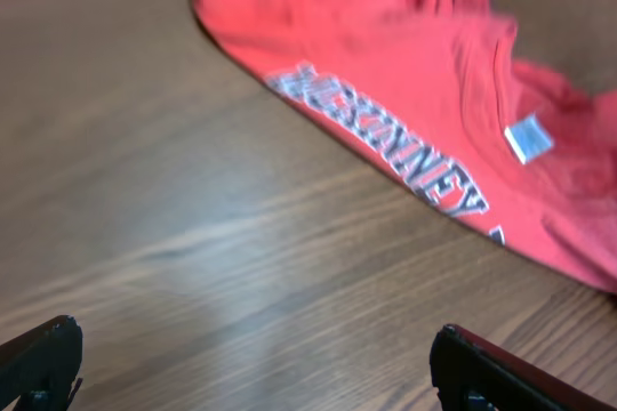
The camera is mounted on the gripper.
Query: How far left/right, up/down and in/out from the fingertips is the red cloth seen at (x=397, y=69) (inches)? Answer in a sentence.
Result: In the end effector's own frame, reaching the red cloth takes a move of 5.0 in right, 1.4 in up and 11.5 in forward.
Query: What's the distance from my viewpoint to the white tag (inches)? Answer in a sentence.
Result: The estimated depth of the white tag from the camera is 12.8 in.
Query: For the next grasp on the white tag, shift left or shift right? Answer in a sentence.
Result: In the photo, the white tag is found to the right of the gripper.
